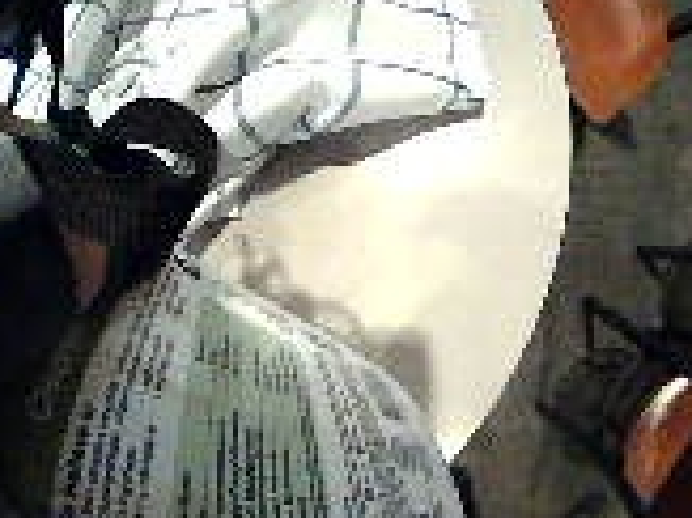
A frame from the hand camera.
the spot at pixel (643, 218) or the spot at pixel (486, 316) farther away: The spot at pixel (643, 218).
the spot at pixel (265, 137) depth: 0.16 m.
nearer of the spot at pixel (312, 188) and the spot at pixel (503, 409): The spot at pixel (312, 188).
